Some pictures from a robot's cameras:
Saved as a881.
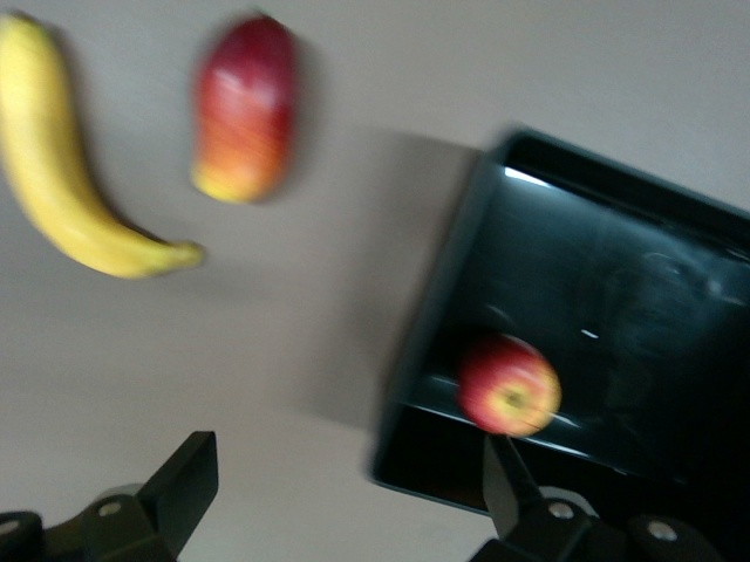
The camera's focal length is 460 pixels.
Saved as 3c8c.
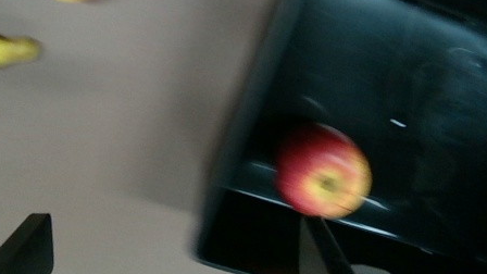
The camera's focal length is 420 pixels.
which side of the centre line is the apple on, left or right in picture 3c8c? Right
